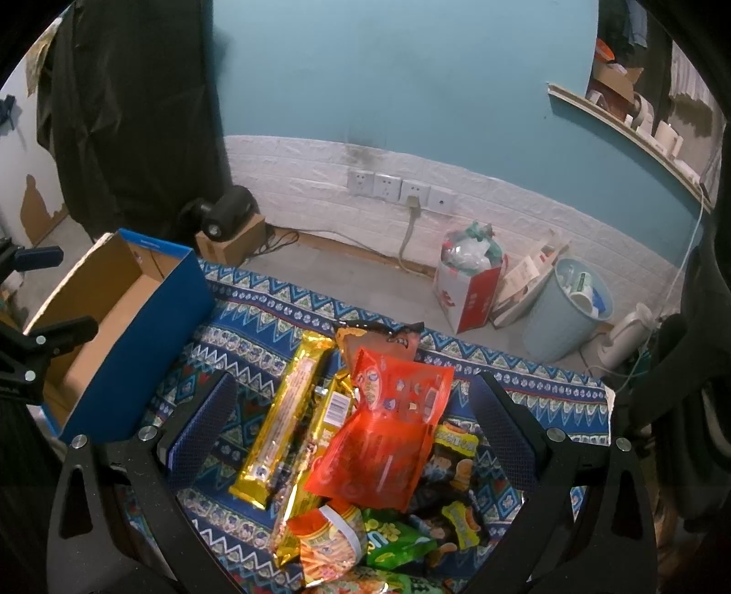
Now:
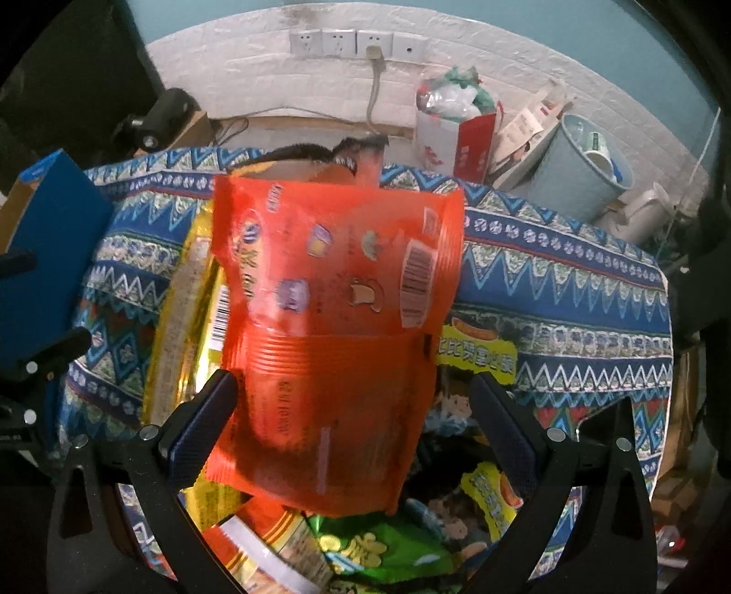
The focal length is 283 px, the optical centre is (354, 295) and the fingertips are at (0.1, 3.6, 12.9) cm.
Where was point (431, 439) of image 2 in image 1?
[425, 485]
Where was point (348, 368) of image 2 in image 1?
[400, 432]
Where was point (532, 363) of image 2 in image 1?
[491, 451]
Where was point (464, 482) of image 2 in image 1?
[443, 510]
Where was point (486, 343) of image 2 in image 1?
[460, 435]
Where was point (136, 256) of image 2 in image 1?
[246, 352]
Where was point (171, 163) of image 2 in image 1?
[273, 291]
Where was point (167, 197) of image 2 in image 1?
[271, 317]
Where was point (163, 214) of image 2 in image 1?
[268, 328]
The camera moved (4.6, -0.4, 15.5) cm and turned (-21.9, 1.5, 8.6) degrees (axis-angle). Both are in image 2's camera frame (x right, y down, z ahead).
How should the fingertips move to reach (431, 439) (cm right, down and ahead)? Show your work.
Match in image 1: (425, 485)
Lens distortion: too large to triangulate
Depth by eye ≈ 17.0 cm
Right of the camera ≈ 5.2 cm
Down from the camera ≈ 9.9 cm
From the fingertips = (right, down, depth) - fingertips = (5.2, 9.9, 17.0) - (0.1, 3.6, 12.9) = (5.1, 6.3, 4.1) cm
Between the fingers? no
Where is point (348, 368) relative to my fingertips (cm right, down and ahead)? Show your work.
Match in image 1: (400, 432)
Lens distortion: too large to triangulate
Depth by eye ≈ 9.1 cm
Right of the camera = (x - centre x) * depth / focal length = (348 - 354) * 9.1 / 283 = -0.2 cm
Down from the camera = (y - centre y) * depth / focal length = (368 - 295) * 9.1 / 283 = 2.3 cm
From the fingertips = (right, down, depth) - fingertips = (-0.2, 2.3, 9.1) - (0.1, 3.6, 12.9) = (-0.3, -1.3, -3.8) cm
Between the fingers? no
